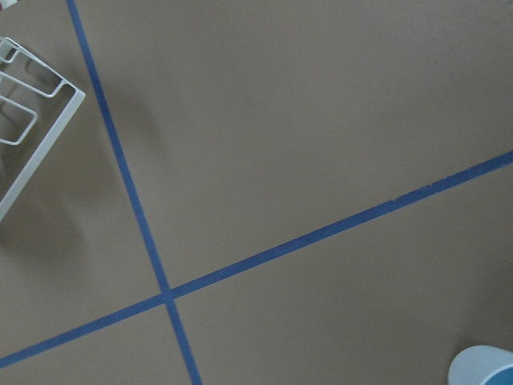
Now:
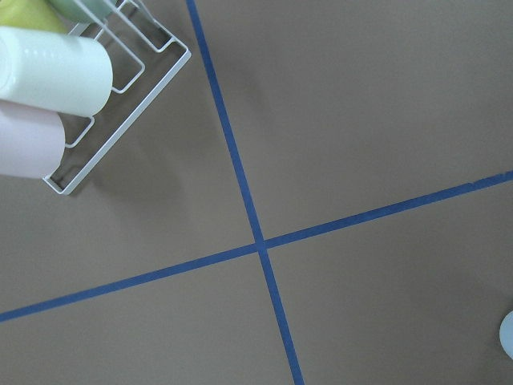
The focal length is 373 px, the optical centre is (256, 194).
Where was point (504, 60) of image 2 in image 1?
[416, 56]
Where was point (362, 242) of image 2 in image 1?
[277, 282]
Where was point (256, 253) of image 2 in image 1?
[163, 305]
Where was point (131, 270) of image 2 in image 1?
[36, 335]
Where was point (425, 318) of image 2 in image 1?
[357, 367]
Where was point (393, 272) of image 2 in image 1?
[314, 314]
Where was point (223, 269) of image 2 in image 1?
[129, 326]
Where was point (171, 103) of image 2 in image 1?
[67, 150]
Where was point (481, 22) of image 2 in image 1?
[385, 17]
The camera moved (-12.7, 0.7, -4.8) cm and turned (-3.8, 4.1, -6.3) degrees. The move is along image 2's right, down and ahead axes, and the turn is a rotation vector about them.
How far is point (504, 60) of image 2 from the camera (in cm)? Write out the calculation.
Same point in image 1: (416, 56)
Lens distortion: small
Corrected for the turn = (416, 56) rotated by (3.8, -4.1, 6.3) degrees = (404, 49)
Disparity in x = 404 - 504 = -100 px
Pixels from centre = 404 - 256 = 148 px
Depth = (focal length · move right - pixels from centre · move ahead) / disparity = (373 · (-12.7) - 148 · (-4.8)) / (-100) = (-4737.1 - (-710.4)) / (-100) = -4026.7 / (-100) = 40.3 cm
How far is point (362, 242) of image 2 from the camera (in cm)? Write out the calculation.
Same point in image 1: (277, 282)
Lens distortion: small
Corrected for the turn = (277, 282) rotated by (3.8, -4.1, 6.3) degrees = (242, 257)
Disparity in x = 242 - 362 = -120 px
Pixels from centre = 242 - 256 = -14 px
Depth = (focal length · move right - pixels from centre · move ahead) / disparity = (373 · (-12.7) - (-14) · (-4.8)) / (-120) = (-4737.1 - 67.2) / (-120) = -4804.3 / (-120) = 40.0 cm
